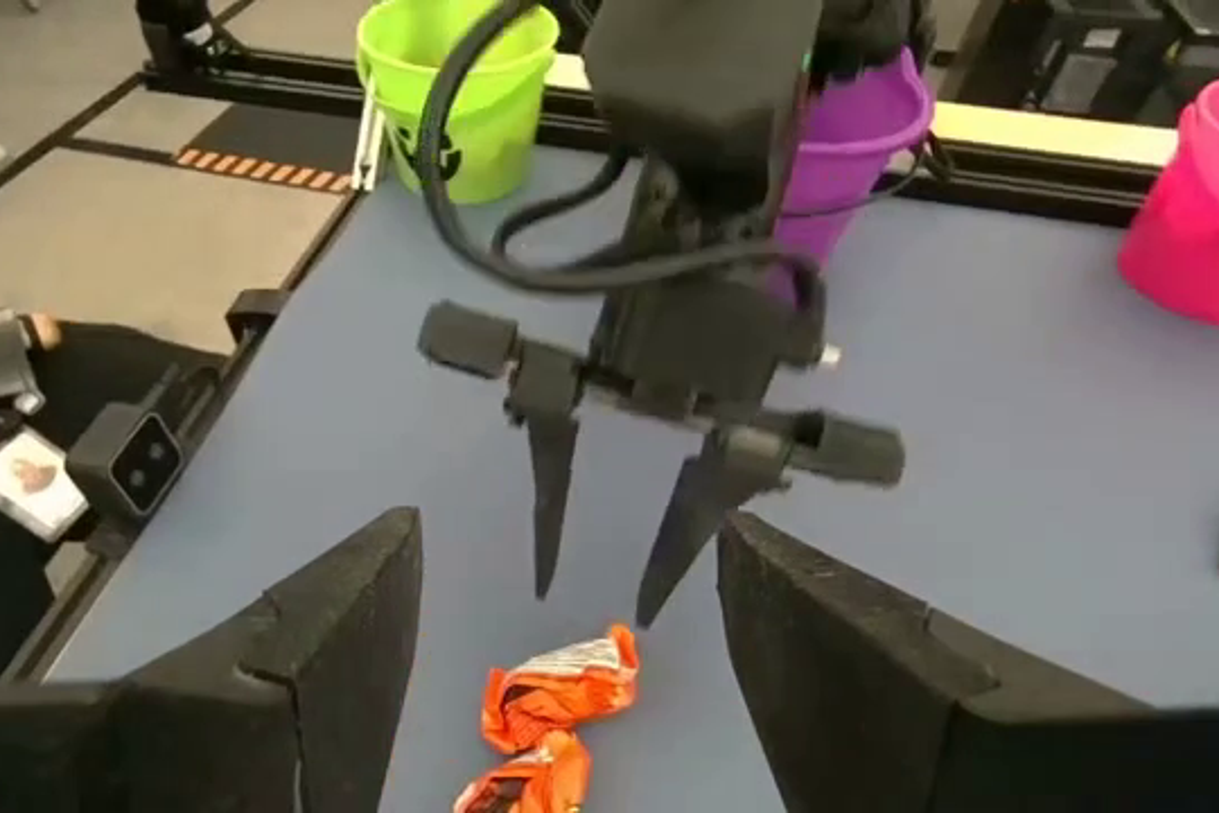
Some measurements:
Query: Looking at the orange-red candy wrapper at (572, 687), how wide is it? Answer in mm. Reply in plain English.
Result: The orange-red candy wrapper at (572, 687) has a width of 31 mm.
